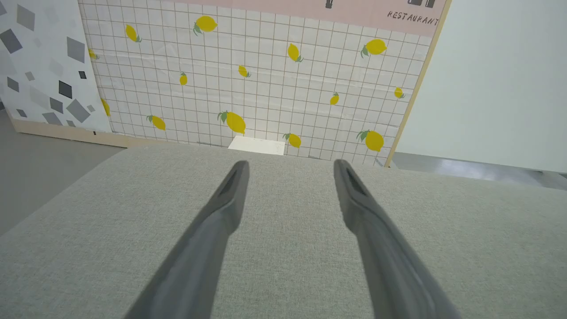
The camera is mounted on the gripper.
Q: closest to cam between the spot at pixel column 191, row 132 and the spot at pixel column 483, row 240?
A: spot at pixel column 483, row 240
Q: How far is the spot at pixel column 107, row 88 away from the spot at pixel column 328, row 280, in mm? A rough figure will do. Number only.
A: 1105
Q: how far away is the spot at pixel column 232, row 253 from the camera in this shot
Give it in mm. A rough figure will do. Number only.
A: 230
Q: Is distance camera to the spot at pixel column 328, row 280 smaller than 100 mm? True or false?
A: false
